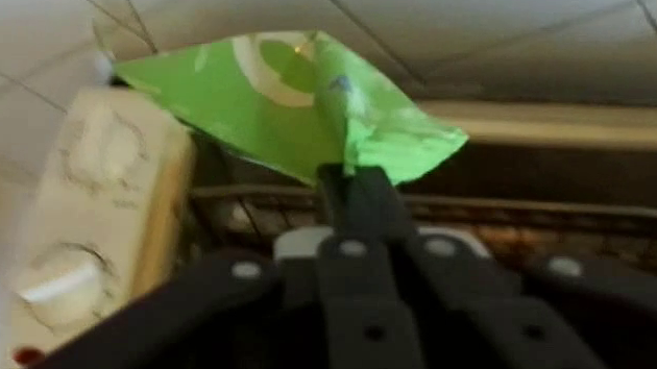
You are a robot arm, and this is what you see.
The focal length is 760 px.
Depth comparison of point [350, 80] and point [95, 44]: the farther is point [95, 44].
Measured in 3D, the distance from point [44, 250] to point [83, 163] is 4.8 centimeters.
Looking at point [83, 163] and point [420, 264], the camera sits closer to point [420, 264].
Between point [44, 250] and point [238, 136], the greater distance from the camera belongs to point [44, 250].
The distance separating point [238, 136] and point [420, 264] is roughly 6.1 centimeters.
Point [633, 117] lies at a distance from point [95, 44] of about 27.8 centimeters.
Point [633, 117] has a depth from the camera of 37.5 centimeters.
